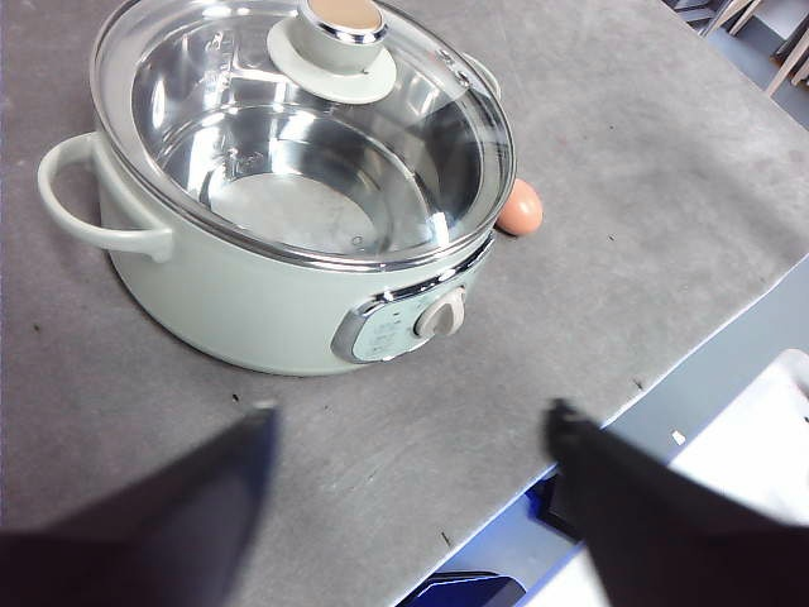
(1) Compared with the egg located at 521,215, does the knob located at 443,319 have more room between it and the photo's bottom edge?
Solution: No.
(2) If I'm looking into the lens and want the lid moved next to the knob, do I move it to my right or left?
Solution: Left.
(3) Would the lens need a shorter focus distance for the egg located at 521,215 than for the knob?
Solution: No.
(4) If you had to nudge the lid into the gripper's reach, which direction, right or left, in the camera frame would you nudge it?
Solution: Right.
